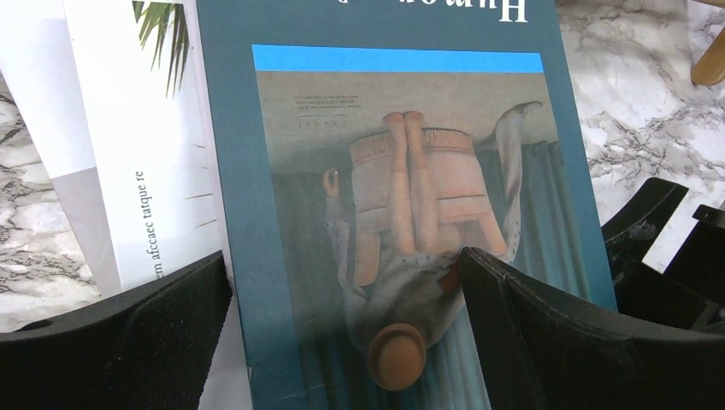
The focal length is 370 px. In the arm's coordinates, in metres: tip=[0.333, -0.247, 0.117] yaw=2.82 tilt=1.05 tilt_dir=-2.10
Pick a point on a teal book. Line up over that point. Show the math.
Teal book: pixel (401, 157)
Where the gripper would land: (347, 255)
Gap right in the image ≈ 0.019 m
Gap up in the image ≈ 0.039 m
Image right, in the arm's axes = (cos(yaw), sin(yaw)) = (cos(2.82), sin(2.82)) = (-0.949, 0.316)
Image up, in the arm's axes = (-sin(yaw), cos(yaw)) = (-0.316, -0.949)
Move = gap right × image right + gap up × image up = 0.019 × (-0.949, 0.316) + 0.039 × (-0.316, -0.949) = (-0.030, -0.031) m
Goal = tip + move = (0.333, -0.247) + (-0.030, -0.031) = (0.303, -0.278) m
Distance to move = √((-0.030)² + (-0.031)²) = 0.043 m
Lined up before moving (within 0.02 m)? 0.043 ≥ 0.02, so no
